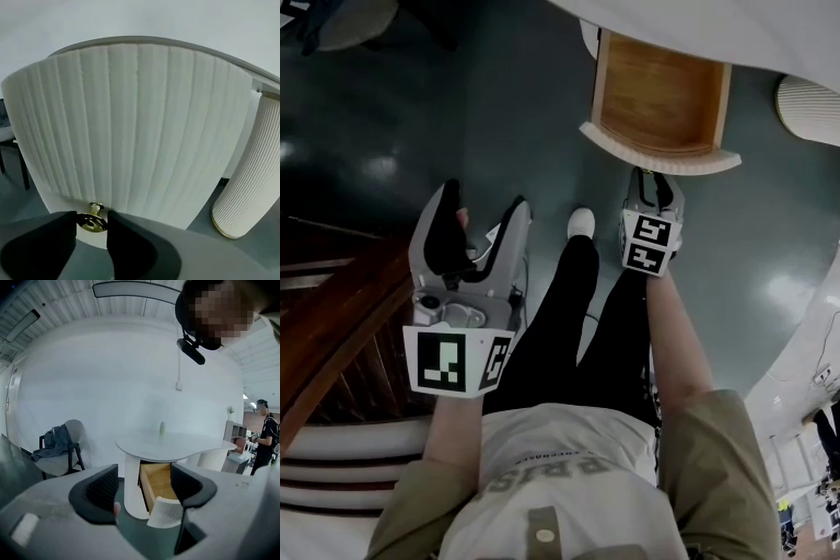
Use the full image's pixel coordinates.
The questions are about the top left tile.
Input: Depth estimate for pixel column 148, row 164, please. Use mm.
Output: ~90mm
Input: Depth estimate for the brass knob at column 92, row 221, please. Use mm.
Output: ~85mm
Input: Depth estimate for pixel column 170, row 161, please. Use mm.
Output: ~93mm
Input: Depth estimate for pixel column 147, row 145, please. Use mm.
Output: ~85mm
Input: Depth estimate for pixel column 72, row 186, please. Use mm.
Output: ~88mm
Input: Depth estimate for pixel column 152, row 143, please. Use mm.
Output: ~85mm
